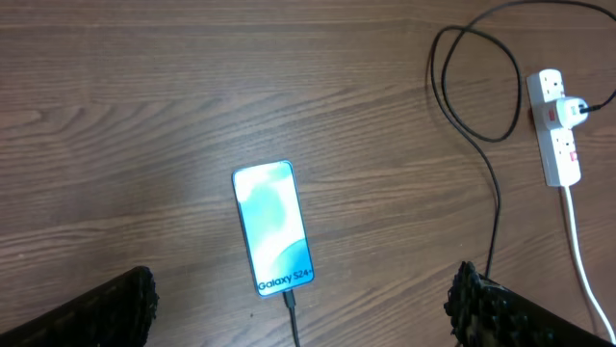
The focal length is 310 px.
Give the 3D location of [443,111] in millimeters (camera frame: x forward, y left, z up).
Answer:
(496, -214, 100)

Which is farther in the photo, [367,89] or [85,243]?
[367,89]

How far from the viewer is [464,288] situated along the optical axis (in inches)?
3.66

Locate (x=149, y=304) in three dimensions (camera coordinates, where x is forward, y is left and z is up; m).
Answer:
(0.093, 0.048, -0.039)

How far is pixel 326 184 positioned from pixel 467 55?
0.34 m

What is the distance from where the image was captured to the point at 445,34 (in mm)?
508

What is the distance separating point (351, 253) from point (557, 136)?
16.99 inches

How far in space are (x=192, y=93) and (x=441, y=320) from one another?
478mm

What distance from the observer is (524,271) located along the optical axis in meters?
0.54

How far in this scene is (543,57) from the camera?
1.913 feet

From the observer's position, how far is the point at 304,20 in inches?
16.89

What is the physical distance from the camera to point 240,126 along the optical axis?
0.39 metres

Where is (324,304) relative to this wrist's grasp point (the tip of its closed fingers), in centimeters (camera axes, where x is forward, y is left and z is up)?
(32.0, -2.2, -13.9)

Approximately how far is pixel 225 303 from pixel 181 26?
33.8cm

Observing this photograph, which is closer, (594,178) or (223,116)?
(223,116)

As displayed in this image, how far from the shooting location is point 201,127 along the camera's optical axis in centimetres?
37.6

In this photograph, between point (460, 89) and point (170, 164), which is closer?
point (170, 164)

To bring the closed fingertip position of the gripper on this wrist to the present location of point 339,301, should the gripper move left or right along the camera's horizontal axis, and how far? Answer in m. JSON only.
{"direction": "right", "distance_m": 0.042}

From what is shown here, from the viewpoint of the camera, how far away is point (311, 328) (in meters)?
0.41

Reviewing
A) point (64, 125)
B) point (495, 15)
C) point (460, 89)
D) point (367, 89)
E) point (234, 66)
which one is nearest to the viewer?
point (64, 125)

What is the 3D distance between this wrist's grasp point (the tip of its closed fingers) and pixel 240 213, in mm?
297

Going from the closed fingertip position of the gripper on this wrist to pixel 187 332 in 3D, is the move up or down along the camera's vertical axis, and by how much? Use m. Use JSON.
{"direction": "down", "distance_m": 0.149}

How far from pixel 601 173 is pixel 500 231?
0.29 meters

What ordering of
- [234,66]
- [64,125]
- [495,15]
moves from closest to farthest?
[64,125] → [234,66] → [495,15]

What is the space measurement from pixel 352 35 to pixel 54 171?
1.333ft

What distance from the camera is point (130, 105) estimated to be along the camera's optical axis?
353mm

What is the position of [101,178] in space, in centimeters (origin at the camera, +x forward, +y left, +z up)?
(34.0, 22.7, -0.5)
